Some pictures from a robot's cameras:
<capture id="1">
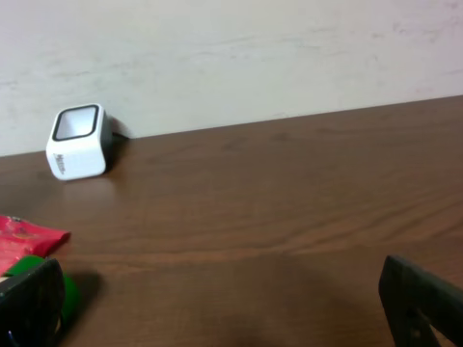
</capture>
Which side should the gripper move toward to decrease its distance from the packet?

left

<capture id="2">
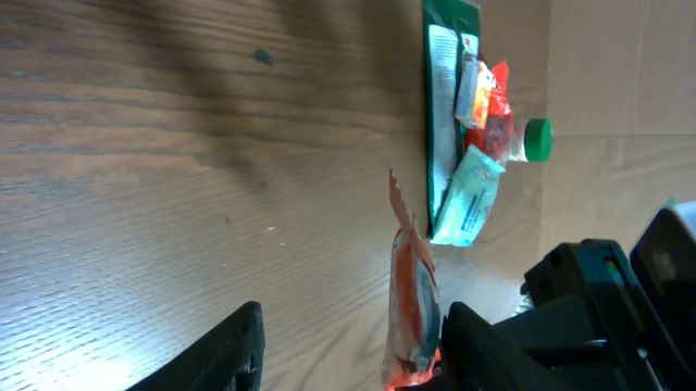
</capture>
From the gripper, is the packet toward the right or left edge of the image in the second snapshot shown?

right

